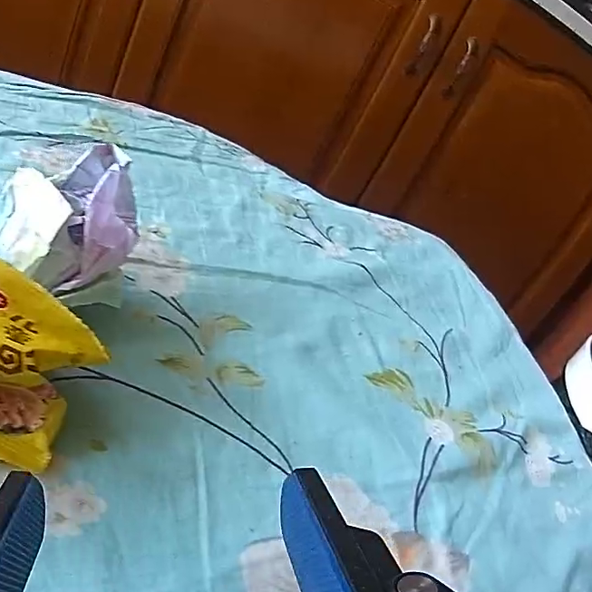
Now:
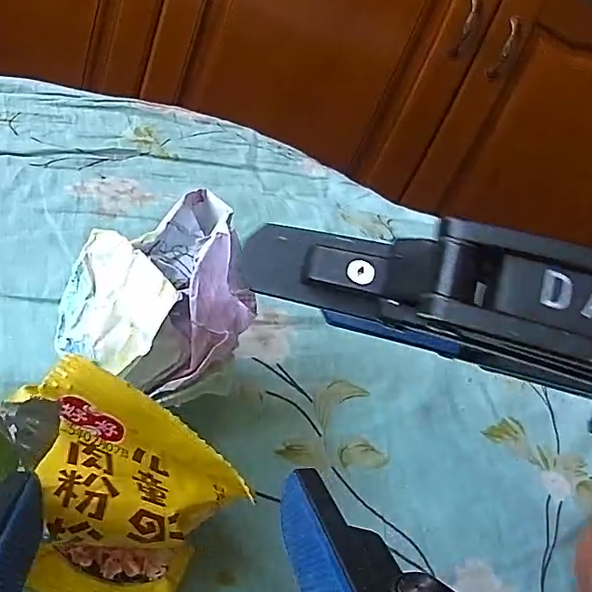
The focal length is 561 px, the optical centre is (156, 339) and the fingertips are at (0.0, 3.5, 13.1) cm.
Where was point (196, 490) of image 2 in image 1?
[57, 344]
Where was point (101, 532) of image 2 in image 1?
out of view
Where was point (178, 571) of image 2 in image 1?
[53, 425]
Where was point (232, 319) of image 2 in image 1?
[122, 241]
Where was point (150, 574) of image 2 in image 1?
[31, 425]
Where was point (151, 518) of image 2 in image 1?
[12, 351]
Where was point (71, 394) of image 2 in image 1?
out of view
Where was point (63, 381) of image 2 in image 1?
out of view
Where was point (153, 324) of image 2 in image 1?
[51, 231]
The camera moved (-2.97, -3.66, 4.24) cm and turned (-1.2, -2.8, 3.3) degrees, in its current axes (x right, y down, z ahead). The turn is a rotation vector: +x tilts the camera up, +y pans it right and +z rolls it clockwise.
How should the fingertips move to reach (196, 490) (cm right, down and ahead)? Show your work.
Match in image 1: (57, 344)
Lens distortion: small
With the camera's turn undone = (57, 344) rotated by (1.2, 2.8, -3.3) degrees = (85, 337)
Parallax in y = 337 - 490 = -153 px
Pixels from centre = 337 - 339 = -2 px
Depth = (focal length * move down - pixels from centre * move ahead) / parallax = (561 * (-3.66) - (-2) * 4.24) / (-153) = (-2053.26 - (-8.48)) / (-153) = -2044.78 / (-153) = 13.4 cm
Right of the camera = (x - centre x) * depth / focal length = (196 - 156) * 13.4 / 561 = 1.0 cm
Down from the camera = (y - centre y) * depth / focal length = (490 - 339) * 13.4 / 561 = 3.6 cm
From the fingertips = (right, down, depth) - fingertips = (1.0, 3.6, 13.4) - (0.0, 3.5, 13.1) = (1.0, 0.1, 0.3) cm
Between the fingers? yes
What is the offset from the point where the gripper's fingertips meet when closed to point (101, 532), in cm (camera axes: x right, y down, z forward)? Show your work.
Match in image 1: out of view, so can't triangulate
Estimated depth ~ 11.8 cm
Right of the camera ~ -1.2 cm
Down from the camera ~ 4.3 cm
From the fingertips = (right, down, depth) - fingertips = (-1.2, 4.3, 11.8) - (0.0, 3.5, 13.1) = (-1.2, 0.8, -1.3) cm
Between the fingers? yes
